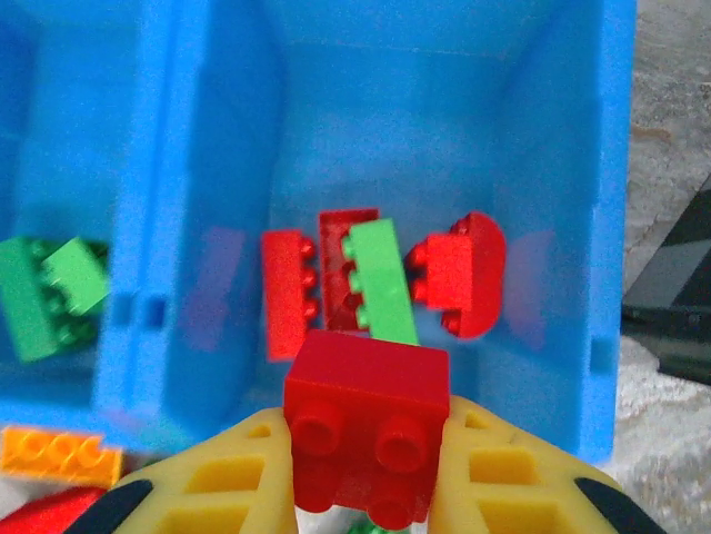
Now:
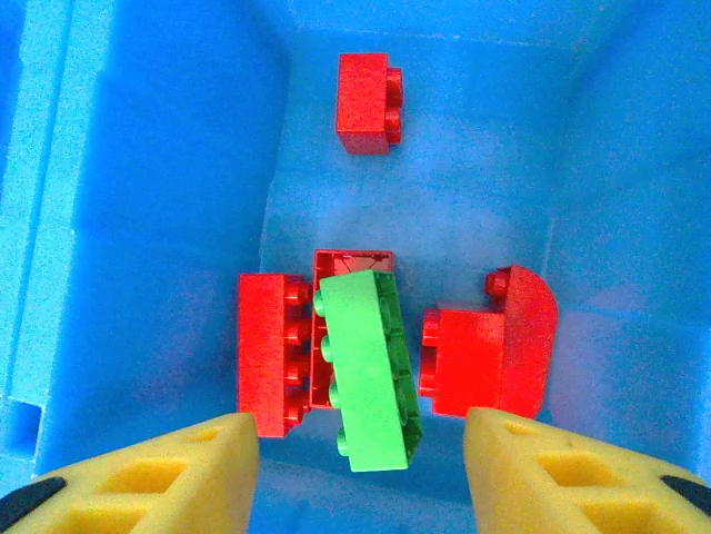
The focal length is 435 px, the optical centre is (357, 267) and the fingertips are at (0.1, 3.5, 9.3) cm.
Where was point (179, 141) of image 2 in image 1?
[232, 119]
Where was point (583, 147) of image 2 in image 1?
[512, 125]
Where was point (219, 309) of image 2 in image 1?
[246, 261]
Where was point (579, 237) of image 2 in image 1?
[514, 188]
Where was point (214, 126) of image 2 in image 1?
[249, 112]
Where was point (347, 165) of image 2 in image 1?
[333, 149]
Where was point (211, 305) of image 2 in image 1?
[241, 257]
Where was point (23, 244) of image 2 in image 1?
[149, 180]
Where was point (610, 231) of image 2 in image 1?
[535, 176]
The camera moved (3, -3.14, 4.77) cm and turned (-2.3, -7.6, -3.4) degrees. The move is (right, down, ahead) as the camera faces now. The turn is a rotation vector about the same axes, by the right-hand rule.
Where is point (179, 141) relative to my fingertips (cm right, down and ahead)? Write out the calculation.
Match in image 1: (232, 119)
Lens distortion: small
Without the rotation = (232, 119) rotated by (2.3, 7.6, 3.4) degrees = (300, 98)
Shift in x = 300 - 179 = 121 px
Pixels from centre = 300 - 357 = -57 px
Depth = (focal length * move right - pixels from centre * move ahead) / shift = (435 * 3 - (-57) * 4.77) / 121 = (1305 - (-271.89)) / 121 = 1576.89 / 121 = 13.0 cm
Right of the camera = (x - centre x) * depth / focal length = (179 - 357) * 13.0 / 435 = -5.3 cm
Down from the camera = (y - centre y) * depth / focal length = (141 - 267) * 13.0 / 435 = -3.8 cm
Offset = (right, down, depth) - fingertips = (-5.3, -3.8, 13.0) - (0.1, 3.5, 9.3) = (-5.4, -7.3, 3.7) cm
If I closed now, would that point be between the fingertips? no
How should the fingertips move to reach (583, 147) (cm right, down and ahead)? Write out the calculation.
Match in image 1: (512, 125)
Lens distortion: small
Without the rotation = (512, 125) rotated by (2.3, 7.6, 3.4) degrees = (593, 108)
Shift in y = 108 - 147 = -39 px
Pixels from centre = 108 - 267 = -159 px
Depth = (focal length * move down - pixels from centre * move ahead) / shift = (435 * (-3.14) - (-159) * 4.77) / (-39) = (-1365.9 - (-758.43)) / (-39) = -607.47 / (-39) = 15.6 cm
Right of the camera: about 8.2 cm
Down from the camera: about -4.4 cm
Offset = (right, down, depth) - fingertips = (8.2, -4.4, 15.6) - (0.1, 3.5, 9.3) = (8.1, -7.9, 6.3) cm
If I closed now, would that point be between the fingertips? no
